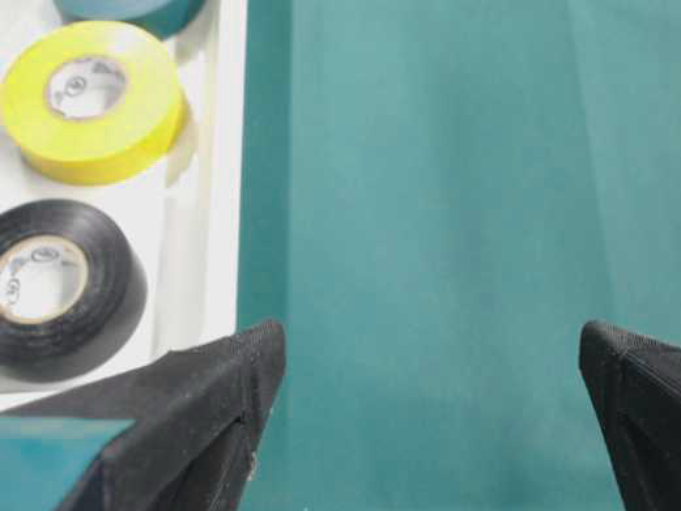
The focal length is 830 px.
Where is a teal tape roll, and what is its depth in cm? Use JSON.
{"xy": [161, 18], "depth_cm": 37.4}
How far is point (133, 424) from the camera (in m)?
0.106
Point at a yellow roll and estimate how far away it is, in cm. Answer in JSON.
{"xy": [92, 98], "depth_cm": 37.1}
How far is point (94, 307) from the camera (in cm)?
30.9
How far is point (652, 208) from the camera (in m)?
0.345
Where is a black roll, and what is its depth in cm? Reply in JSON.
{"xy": [62, 346], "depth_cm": 30.2}
